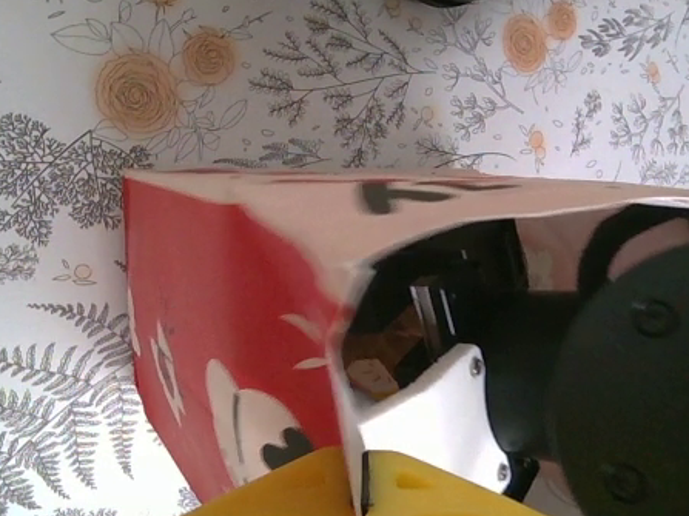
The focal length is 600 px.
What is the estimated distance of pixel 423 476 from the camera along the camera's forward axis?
79 mm

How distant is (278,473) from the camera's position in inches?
3.19

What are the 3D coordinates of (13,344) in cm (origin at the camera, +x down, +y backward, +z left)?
(4.0, -27.9, 15.5)

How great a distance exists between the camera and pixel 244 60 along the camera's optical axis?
32.1cm

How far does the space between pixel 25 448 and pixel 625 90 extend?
465 millimetres

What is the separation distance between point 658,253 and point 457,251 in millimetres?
106

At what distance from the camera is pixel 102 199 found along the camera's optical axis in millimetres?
293

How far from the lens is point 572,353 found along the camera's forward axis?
104 mm

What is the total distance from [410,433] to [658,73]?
0.438 meters

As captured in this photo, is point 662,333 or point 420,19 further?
point 420,19

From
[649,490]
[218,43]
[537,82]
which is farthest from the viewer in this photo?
[537,82]

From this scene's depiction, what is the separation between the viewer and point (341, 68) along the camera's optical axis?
348 mm

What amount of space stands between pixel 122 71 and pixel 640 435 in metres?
0.279

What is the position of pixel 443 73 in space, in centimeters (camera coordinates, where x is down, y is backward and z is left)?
(-11.8, -38.1, -6.3)

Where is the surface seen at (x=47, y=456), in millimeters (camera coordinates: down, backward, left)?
(96, -289, 144)

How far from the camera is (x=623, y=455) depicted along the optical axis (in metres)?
0.097

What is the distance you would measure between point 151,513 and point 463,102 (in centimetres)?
30.5

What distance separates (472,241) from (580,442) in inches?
4.32

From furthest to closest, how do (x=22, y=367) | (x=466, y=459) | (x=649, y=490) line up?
(x=22, y=367) → (x=466, y=459) → (x=649, y=490)

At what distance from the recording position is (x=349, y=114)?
35.2 cm

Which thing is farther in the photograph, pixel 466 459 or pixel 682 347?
pixel 466 459

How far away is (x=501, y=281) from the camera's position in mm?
218

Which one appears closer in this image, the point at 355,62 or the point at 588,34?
the point at 355,62
